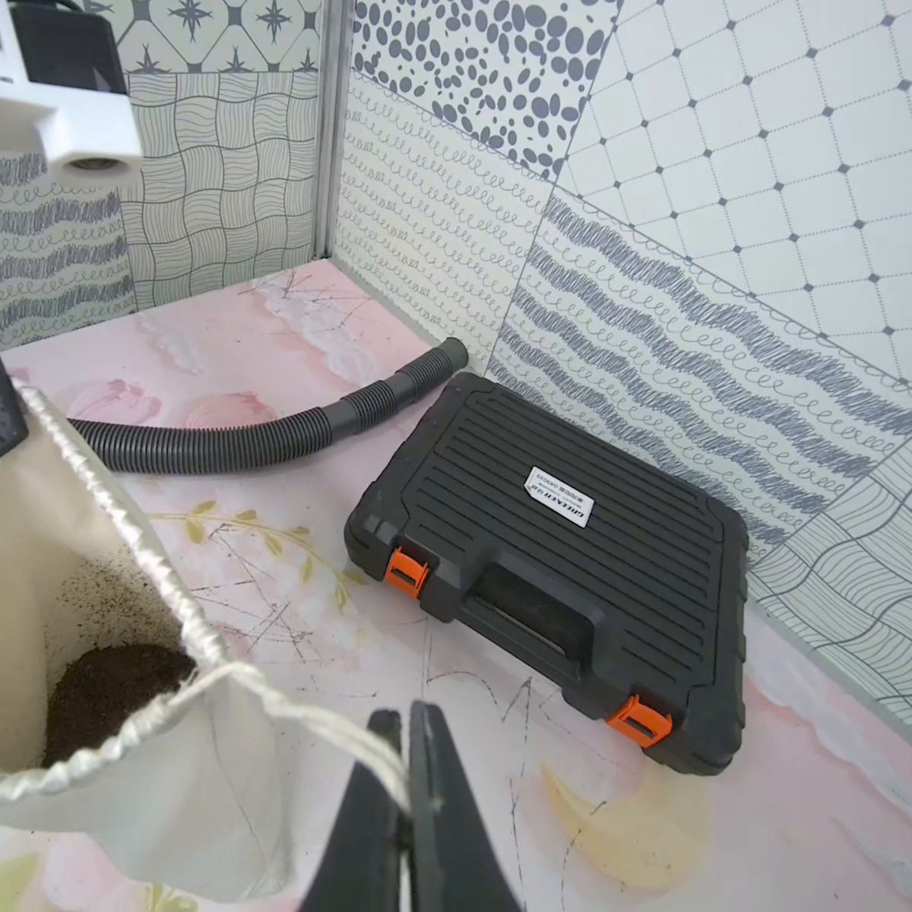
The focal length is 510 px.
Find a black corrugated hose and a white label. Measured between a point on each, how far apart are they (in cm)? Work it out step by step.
Black corrugated hose: pixel (161, 451), depth ≈ 52.2 cm
White label: pixel (546, 489), depth ≈ 53.6 cm
Difference across the image ≈ 40.0 cm
Depth difference = 53.6 − 52.2 = 1.4 cm
Total distance = √(difference across the image² + depth difference²) = √(40.0² + 1.4²) = 40.0 cm
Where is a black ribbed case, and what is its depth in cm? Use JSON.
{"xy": [612, 603], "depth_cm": 46.0}
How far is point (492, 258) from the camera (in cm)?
69.6
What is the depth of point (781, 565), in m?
0.57
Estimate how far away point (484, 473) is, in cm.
53.2
